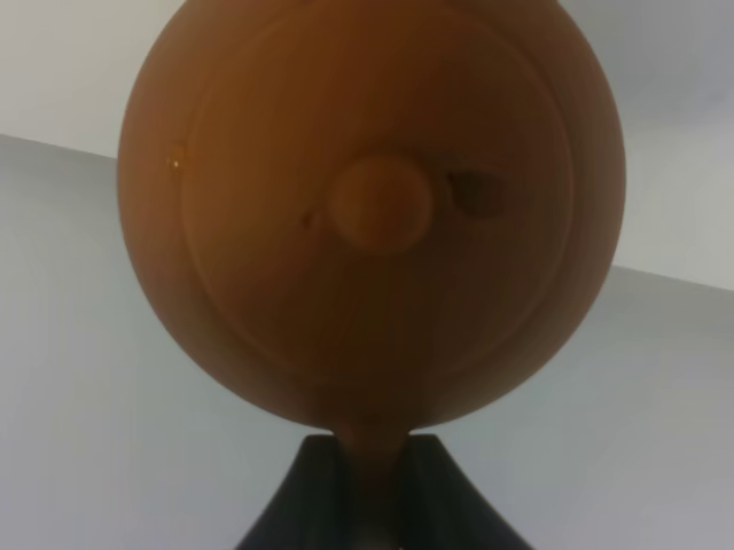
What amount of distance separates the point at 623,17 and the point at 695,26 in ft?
0.064

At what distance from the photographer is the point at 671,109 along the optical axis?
21.9cm

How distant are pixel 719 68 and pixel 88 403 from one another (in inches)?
11.83

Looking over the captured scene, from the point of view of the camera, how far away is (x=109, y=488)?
34.4 cm

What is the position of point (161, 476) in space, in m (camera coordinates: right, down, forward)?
(-0.099, 0.099, 0.340)

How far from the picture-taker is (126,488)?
34.3 centimetres

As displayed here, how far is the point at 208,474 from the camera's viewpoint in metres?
0.337

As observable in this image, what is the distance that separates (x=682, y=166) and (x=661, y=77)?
3.8 cm

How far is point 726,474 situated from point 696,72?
19.4cm

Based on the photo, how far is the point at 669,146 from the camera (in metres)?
0.231

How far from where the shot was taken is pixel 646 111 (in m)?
0.223

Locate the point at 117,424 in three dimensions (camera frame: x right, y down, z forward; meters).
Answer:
(-0.120, 0.074, 0.340)

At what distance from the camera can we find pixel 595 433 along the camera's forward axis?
31.9 centimetres

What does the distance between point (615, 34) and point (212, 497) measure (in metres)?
0.265

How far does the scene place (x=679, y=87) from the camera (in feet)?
0.696

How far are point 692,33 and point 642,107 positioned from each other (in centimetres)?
3.0

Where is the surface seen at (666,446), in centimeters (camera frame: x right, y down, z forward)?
(13.5, 7.8, 31.5)

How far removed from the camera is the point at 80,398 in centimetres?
34.2
